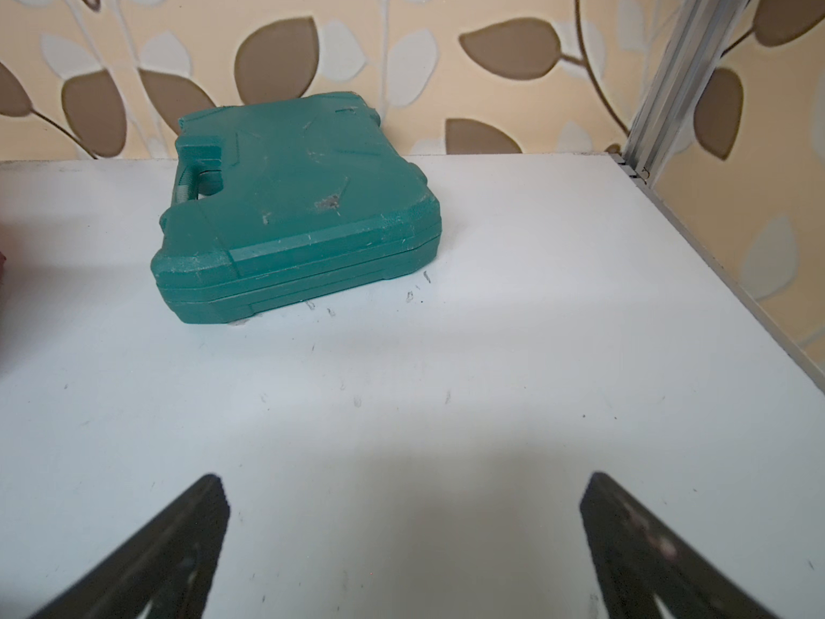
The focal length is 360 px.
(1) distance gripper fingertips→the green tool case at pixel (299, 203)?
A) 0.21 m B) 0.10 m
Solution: A) 0.21 m
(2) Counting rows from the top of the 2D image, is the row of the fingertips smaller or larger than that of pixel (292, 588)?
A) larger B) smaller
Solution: B) smaller
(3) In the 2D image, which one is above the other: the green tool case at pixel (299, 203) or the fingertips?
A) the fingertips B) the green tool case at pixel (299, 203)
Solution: B) the green tool case at pixel (299, 203)
